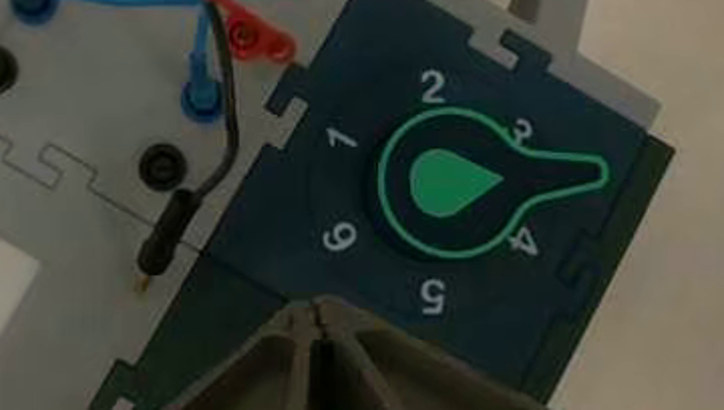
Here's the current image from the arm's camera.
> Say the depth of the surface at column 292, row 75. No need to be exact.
About 0.26 m.
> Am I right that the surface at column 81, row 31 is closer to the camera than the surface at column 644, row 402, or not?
Yes.
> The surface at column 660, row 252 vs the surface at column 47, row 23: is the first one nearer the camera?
No.
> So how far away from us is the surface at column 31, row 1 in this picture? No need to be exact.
About 0.24 m.
